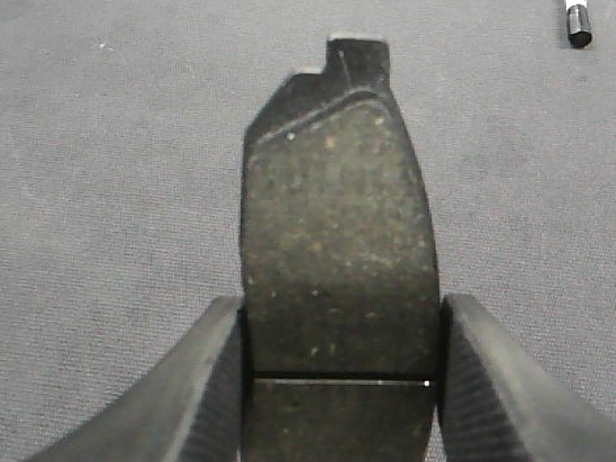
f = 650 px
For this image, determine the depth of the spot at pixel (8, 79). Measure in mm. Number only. 508
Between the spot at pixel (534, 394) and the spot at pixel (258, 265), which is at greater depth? spot at pixel (258, 265)
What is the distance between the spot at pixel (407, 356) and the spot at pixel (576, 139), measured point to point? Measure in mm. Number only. 371
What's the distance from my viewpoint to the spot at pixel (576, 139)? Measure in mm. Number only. 435
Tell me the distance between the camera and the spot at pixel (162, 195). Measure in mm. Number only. 429
